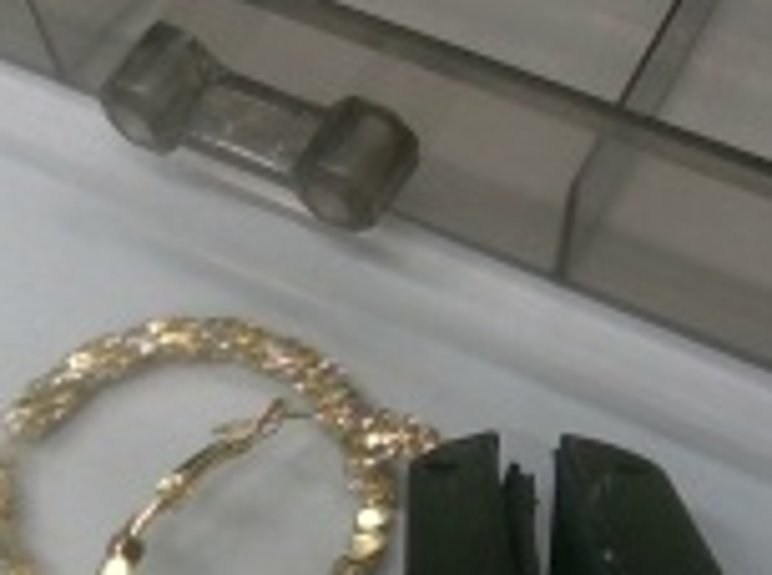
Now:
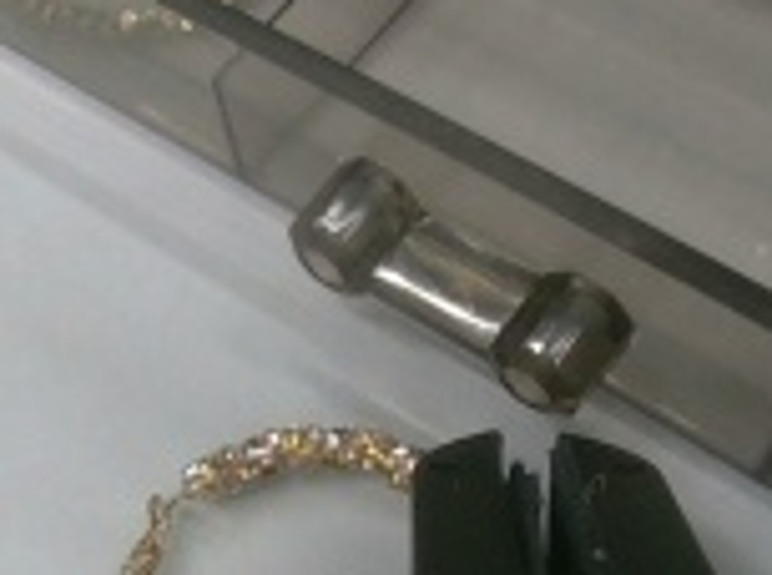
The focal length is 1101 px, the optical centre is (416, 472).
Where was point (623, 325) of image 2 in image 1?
[410, 140]
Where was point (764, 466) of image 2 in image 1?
[560, 266]
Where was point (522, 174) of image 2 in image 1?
[292, 0]
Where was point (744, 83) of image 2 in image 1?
out of view
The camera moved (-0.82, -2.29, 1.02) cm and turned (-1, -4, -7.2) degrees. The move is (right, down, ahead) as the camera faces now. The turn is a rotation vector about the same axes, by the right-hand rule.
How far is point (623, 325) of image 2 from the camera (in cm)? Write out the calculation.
Same point in image 1: (410, 140)
Lens distortion: small
With the camera's turn undone = (410, 140) rotated by (1, 4, 7.2) degrees = (530, 125)
Shift in y = 125 - 325 = -200 px
Pixels from centre = 125 - 472 = -347 px
Depth = (focal length * move down - pixels from centre * move ahead) / shift = (1101 * (-2.29) - (-347) * 1.02) / (-200) = (-2521.29 - (-353.94)) / (-200) = -2167.35 / (-200) = 10.8 cm
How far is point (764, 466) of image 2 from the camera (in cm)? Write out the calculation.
Same point in image 1: (560, 266)
Lens distortion: small
With the camera's turn undone = (560, 266) rotated by (1, 4, 7.2) degrees = (666, 268)
Shift in y = 268 - 466 = -198 px
Pixels from centre = 268 - 472 = -204 px
Depth = (focal length * move down - pixels from centre * move ahead) / shift = (1101 * (-2.29) - (-204) * 1.02) / (-198) = (-2521.29 - (-208.08)) / (-198) = -2313.21 / (-198) = 11.7 cm
